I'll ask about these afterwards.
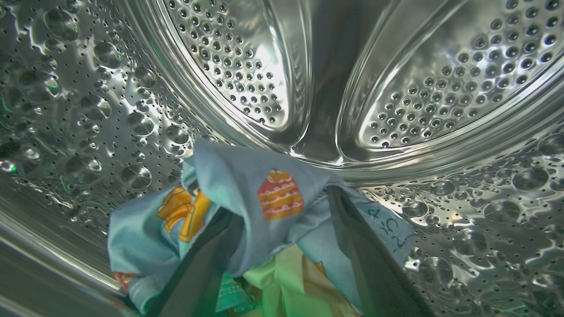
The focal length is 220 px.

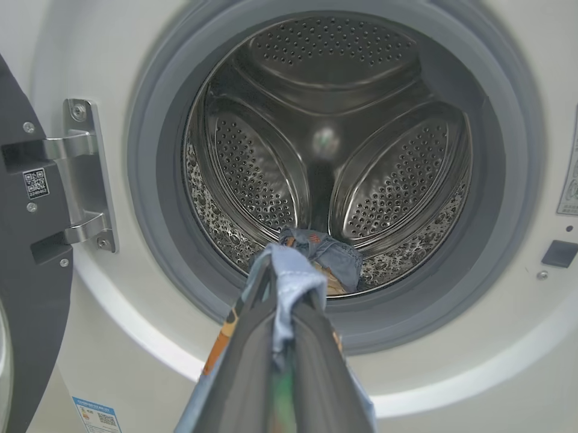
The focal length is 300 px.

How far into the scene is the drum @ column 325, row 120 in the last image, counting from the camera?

Around 18.4 inches.

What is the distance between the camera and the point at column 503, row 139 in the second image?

Around 8.8 inches.

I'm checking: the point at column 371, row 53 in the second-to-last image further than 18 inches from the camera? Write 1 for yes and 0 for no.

0

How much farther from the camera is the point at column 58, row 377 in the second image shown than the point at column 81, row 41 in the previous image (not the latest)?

6.5 inches.

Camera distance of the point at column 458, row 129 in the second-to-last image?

Around 8.6 inches.

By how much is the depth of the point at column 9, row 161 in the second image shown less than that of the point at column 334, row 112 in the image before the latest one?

3.4 inches.

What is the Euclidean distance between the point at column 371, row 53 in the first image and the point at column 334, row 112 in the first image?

Around 3.0 inches.

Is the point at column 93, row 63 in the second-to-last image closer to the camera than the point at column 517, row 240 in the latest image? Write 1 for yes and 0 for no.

1

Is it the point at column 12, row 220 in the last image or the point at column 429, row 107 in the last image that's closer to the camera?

The point at column 12, row 220 in the last image.

